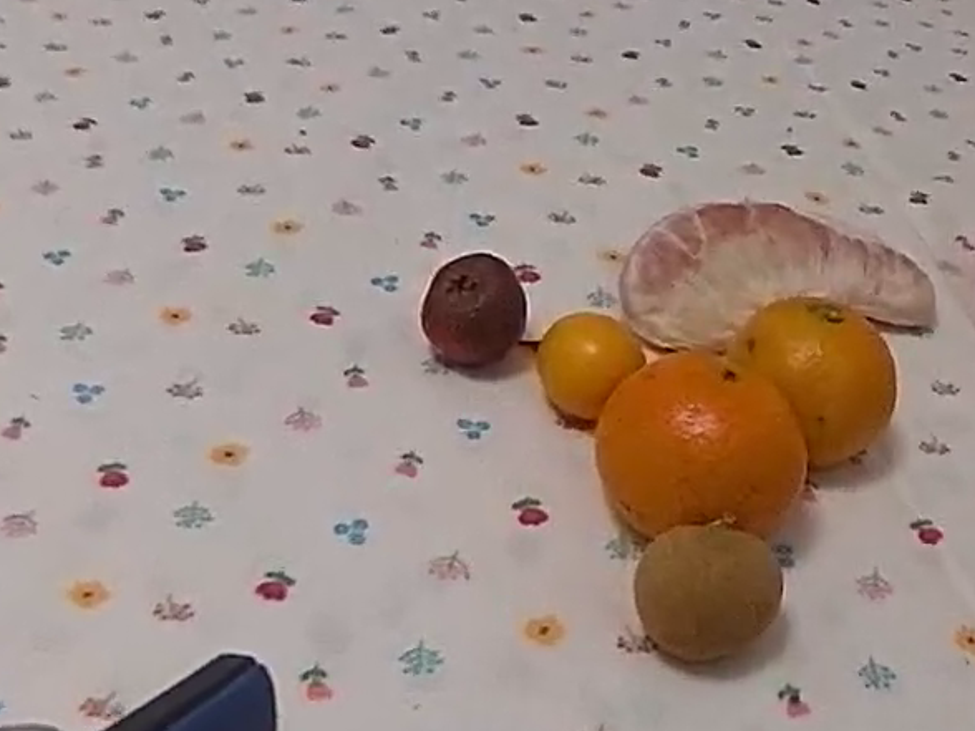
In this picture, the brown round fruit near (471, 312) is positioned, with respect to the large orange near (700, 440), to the left.
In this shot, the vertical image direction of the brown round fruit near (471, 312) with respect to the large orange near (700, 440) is up.
